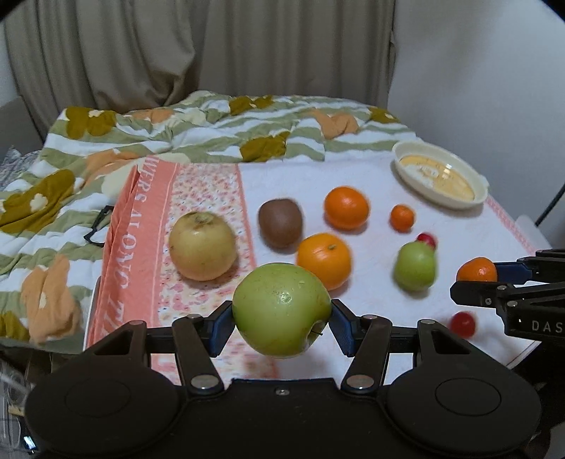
1. In terms of width, is the kiwi larger than 2 centimetres?
yep
2. Toward the red cherry tomato at (x=462, y=324): does the cream oval dish at (x=438, y=174) go closer to the camera or farther from the camera?
closer
3. Given the cream oval dish at (x=438, y=174), is the green apple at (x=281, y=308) down or up from it in the picture?
down
4. State which way the cream oval dish at (x=438, y=174) must move sideways for it to be horizontally centred in the photo.
left
5. Someone wants to drag the green apple to the cream oval dish at (x=438, y=174). Do they drag it right or left in the picture?
right
6. For the kiwi at (x=279, y=215) to reach the location of the red cherry tomato at (x=462, y=324), what distances along the camera's left/right, up/down and forward/back are needed? Answer in cm.
18.9 centimetres right, 11.4 centimetres down and 7.3 centimetres back
7. For grasp planning: is the width of the green apple more than 6 centimetres?
nope
